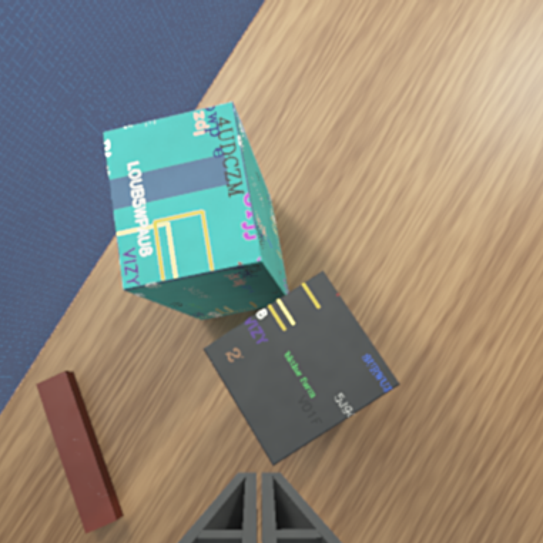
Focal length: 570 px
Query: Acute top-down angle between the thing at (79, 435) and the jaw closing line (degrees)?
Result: 67
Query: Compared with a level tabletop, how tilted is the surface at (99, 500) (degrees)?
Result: 0
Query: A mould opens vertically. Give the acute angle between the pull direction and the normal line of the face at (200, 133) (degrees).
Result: 0
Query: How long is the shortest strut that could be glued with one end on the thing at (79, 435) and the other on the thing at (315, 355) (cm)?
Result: 15
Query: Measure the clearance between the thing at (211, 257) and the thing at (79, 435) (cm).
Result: 12
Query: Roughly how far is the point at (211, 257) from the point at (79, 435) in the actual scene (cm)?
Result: 24
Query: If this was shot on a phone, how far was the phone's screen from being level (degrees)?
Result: 12
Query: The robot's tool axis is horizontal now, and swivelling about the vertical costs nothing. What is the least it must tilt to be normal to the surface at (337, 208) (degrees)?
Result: 90
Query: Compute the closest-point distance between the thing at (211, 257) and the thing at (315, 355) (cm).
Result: 3
